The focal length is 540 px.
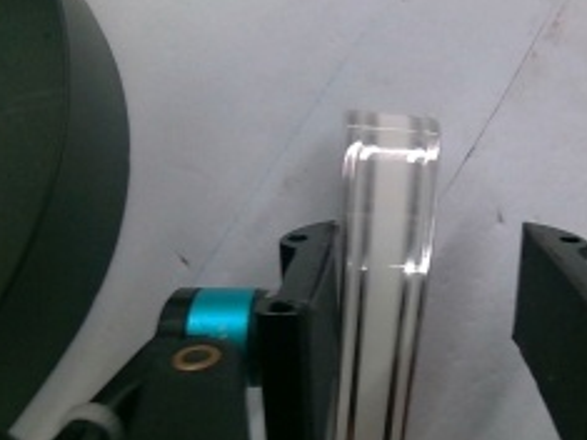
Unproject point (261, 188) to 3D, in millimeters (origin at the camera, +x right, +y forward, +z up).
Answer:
(-7, 126, 7)

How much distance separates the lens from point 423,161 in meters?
0.105

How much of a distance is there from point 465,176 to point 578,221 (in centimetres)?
2.9

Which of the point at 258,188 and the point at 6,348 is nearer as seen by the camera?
the point at 6,348

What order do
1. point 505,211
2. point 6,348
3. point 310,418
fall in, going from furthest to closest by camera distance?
point 505,211 → point 6,348 → point 310,418

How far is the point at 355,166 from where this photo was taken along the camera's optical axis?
0.095 meters

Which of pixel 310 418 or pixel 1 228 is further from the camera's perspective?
pixel 1 228

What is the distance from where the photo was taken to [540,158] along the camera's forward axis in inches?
4.82

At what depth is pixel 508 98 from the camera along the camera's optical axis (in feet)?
0.414

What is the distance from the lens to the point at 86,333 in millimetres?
121

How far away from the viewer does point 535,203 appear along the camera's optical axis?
0.395 ft

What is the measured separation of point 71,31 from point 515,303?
10.2cm

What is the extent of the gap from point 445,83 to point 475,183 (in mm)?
26

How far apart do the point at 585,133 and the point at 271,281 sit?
8.3 centimetres

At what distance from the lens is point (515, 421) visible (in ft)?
0.362

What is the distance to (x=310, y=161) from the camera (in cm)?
12.6

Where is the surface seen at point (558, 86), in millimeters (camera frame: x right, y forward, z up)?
(65, 126, 33)

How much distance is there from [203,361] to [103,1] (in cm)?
10.3

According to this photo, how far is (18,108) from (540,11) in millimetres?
125

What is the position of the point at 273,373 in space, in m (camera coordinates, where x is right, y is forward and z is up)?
(-0.002, 0.072, -0.020)

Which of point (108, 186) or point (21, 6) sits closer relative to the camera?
point (108, 186)

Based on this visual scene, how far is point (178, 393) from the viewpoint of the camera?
0.063m

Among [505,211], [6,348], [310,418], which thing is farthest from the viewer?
[505,211]
